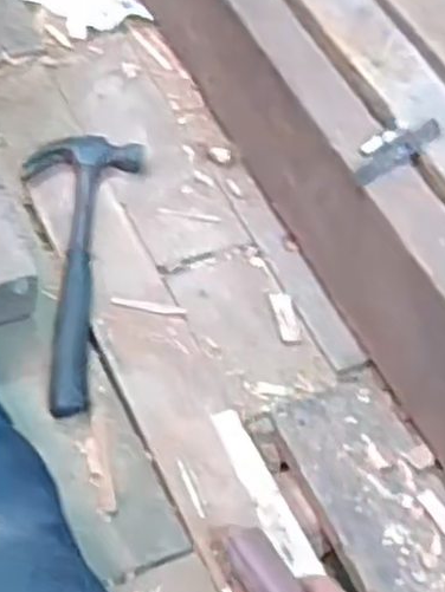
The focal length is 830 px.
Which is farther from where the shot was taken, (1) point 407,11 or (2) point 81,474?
(1) point 407,11

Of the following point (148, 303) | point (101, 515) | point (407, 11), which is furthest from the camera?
point (407, 11)

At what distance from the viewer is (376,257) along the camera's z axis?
77.7cm

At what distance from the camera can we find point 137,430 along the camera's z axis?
29.03 inches

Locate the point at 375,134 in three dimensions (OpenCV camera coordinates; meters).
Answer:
(0.138, -0.148, 0.807)

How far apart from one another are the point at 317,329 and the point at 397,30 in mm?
323

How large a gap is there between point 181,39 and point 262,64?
7.22 inches

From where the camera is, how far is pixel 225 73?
939 millimetres

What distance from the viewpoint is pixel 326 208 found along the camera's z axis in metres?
0.824

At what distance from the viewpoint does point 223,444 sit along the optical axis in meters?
0.735

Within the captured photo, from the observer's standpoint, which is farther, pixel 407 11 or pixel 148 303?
pixel 407 11

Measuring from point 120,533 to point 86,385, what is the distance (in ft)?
0.458

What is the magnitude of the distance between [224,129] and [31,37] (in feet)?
0.891

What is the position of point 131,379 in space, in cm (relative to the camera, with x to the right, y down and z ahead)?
(-8.5, 7.9, 76.5)

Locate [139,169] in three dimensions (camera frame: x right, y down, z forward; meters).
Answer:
(-0.092, -0.137, 0.909)

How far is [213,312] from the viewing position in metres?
0.824

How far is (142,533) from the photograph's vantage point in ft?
2.247

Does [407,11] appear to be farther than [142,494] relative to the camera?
Yes

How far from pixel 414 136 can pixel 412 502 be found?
0.332 metres

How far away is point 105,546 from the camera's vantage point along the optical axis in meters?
0.672

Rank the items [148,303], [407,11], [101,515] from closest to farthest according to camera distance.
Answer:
[101,515] < [148,303] < [407,11]

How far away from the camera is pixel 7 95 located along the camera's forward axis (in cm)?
96.0
